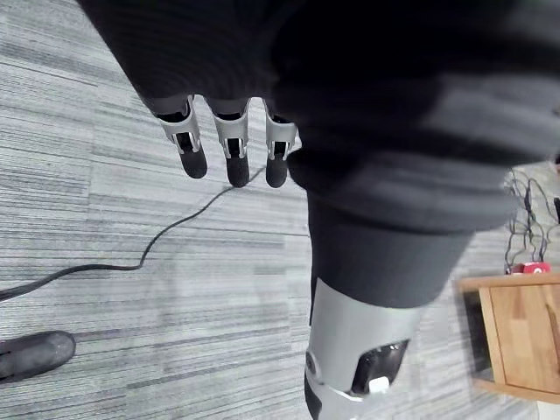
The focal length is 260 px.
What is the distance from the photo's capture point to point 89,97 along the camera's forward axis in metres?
0.624

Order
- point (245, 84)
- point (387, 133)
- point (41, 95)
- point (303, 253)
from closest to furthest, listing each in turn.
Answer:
point (387, 133) < point (245, 84) < point (41, 95) < point (303, 253)

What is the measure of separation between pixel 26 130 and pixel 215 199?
1.352ft

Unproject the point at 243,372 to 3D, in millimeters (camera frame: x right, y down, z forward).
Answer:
(-104, 375, 648)

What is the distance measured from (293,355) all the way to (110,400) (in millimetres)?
421

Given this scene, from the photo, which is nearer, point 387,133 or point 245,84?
point 387,133

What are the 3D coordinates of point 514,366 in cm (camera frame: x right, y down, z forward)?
(88.2, 56.5, 100.3)

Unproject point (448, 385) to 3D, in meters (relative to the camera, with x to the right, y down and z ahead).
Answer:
(0.652, 0.667, 1.055)

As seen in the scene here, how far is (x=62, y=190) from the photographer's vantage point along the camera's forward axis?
553 mm

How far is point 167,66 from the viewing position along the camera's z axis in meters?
0.073

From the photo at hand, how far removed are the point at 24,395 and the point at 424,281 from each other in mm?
694

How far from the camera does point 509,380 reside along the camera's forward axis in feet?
3.325

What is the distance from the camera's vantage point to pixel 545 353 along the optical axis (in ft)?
3.039

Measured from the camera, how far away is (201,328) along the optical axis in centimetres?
62.4

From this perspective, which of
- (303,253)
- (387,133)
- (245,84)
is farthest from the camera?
(303,253)

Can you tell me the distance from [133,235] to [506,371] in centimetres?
140.3

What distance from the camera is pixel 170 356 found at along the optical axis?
57.8 cm

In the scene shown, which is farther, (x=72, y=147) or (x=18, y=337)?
(x=72, y=147)

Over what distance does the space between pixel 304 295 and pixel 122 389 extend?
0.477 m

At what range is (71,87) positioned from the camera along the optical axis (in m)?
0.609

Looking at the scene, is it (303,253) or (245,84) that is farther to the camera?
(303,253)

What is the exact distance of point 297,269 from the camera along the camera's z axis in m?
0.802

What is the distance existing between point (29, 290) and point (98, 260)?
0.118m
